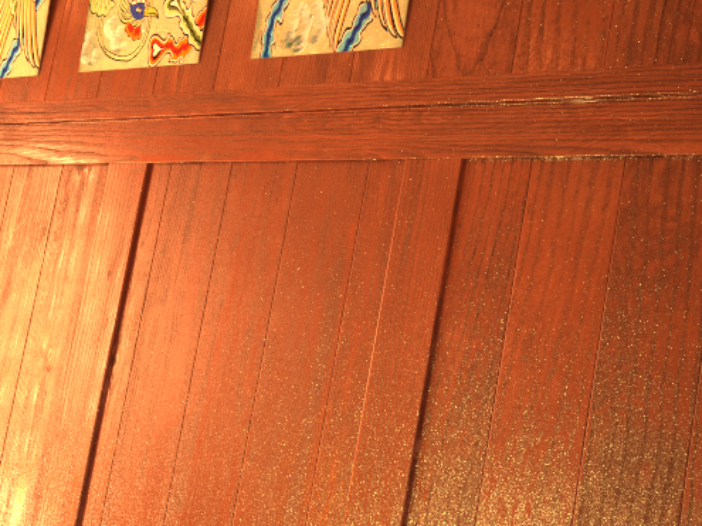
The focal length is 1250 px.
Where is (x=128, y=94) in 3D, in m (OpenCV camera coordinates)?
(-0.48, -0.37, 2.79)

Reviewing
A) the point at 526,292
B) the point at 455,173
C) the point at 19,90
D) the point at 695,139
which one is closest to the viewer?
the point at 695,139

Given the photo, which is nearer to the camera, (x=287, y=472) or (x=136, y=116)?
(x=287, y=472)

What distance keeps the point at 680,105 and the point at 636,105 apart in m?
0.08

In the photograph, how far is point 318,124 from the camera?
8.04ft

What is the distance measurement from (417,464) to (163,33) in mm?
1164

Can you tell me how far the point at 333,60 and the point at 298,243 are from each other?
0.36 metres

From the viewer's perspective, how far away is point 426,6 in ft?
7.67

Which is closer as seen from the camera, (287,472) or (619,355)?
(619,355)

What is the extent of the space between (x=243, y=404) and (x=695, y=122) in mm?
1006

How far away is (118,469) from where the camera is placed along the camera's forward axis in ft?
8.45

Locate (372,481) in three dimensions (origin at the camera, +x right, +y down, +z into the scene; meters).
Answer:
(0.04, 0.38, 2.18)

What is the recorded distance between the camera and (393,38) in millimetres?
2362

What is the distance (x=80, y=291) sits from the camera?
2775 mm

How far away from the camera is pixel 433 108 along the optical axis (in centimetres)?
229

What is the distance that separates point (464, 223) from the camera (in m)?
2.20

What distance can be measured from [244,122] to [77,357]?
2.06 ft

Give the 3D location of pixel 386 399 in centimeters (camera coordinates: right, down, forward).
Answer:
(6, 24, 220)

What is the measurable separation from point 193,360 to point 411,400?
549 millimetres

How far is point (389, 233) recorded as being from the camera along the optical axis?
2297 millimetres

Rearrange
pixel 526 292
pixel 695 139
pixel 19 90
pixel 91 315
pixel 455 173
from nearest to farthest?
pixel 695 139 → pixel 526 292 → pixel 455 173 → pixel 91 315 → pixel 19 90

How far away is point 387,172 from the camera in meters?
2.33

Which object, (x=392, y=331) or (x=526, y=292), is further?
(x=392, y=331)
